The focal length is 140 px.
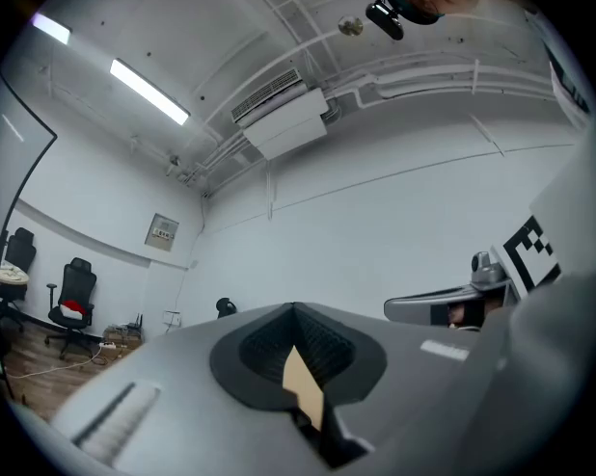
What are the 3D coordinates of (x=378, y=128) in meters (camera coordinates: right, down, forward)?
(1.080, -1.447, 1.508)

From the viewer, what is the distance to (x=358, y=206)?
4.250ft

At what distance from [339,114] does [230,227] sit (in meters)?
2.368

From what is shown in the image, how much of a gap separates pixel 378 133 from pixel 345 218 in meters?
1.308

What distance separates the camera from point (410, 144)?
48.05 inches

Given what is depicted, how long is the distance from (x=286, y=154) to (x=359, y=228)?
181.7 centimetres

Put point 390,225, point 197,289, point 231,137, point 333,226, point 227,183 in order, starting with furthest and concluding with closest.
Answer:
point 227,183
point 197,289
point 231,137
point 333,226
point 390,225

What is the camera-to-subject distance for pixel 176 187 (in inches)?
92.69

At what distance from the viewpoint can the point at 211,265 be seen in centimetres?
210.6

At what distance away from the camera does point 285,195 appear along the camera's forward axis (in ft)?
6.070

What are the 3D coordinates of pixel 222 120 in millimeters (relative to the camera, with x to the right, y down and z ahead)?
(-1155, -1793, 1691)

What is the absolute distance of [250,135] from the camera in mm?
1587

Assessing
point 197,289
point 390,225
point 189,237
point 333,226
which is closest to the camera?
point 390,225

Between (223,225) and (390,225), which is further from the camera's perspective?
(223,225)

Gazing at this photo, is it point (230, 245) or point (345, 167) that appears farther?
point (230, 245)

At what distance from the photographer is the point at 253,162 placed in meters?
2.491

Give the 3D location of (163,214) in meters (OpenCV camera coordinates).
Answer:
(-2.507, -0.424, 2.103)

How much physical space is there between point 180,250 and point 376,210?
3.201 m

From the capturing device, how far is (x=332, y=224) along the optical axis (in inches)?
53.58

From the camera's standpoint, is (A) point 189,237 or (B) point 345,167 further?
(A) point 189,237

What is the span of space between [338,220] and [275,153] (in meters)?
1.355

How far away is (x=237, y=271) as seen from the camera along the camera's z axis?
1753mm

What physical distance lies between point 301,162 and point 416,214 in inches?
63.57
